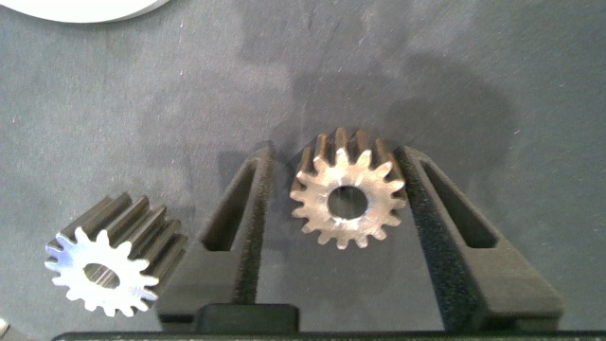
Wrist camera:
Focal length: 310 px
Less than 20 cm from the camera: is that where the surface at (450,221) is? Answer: yes
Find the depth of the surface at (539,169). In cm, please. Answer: 12.5
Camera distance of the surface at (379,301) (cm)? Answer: 16.5
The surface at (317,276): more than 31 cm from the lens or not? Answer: no
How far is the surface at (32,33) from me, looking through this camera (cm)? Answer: 12.0
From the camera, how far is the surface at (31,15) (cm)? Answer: 11.8
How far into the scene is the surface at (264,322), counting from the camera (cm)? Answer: 5.9
